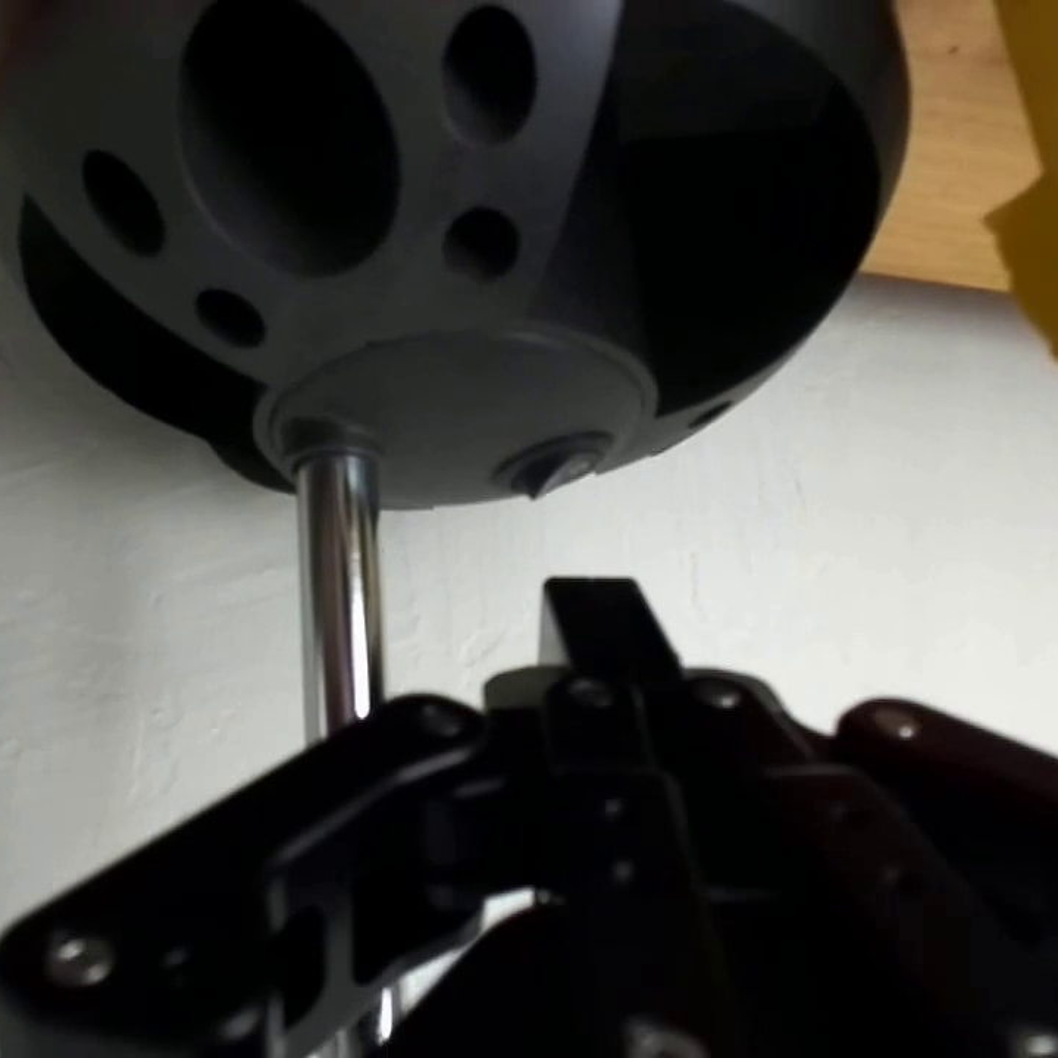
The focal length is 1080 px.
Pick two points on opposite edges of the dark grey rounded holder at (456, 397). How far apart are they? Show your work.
Real span ≈ 15.1 cm
Edges: (3, 254), (861, 254)
Span in the image = 861 − 3 = 858 px
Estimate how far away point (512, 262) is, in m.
0.15
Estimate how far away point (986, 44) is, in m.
0.22
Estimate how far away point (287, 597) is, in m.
0.27
